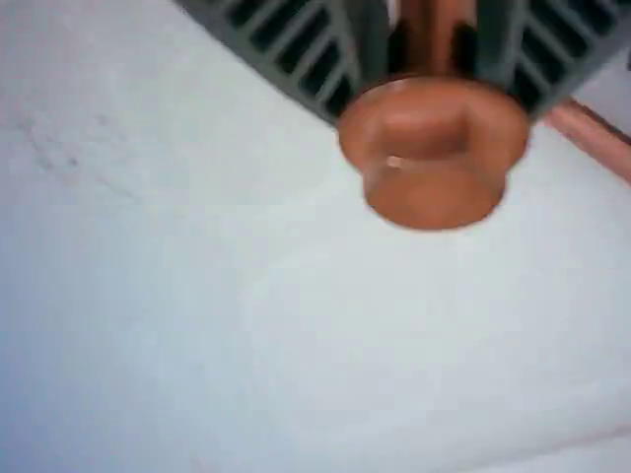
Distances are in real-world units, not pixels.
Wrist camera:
**Quick check: how far is point (296, 328) from point (252, 222)?**
64 mm

**Depth comparison between point (602, 439) and point (66, 368): which is farther?**
point (602, 439)

**Find the depth of point (252, 222).**
246 mm

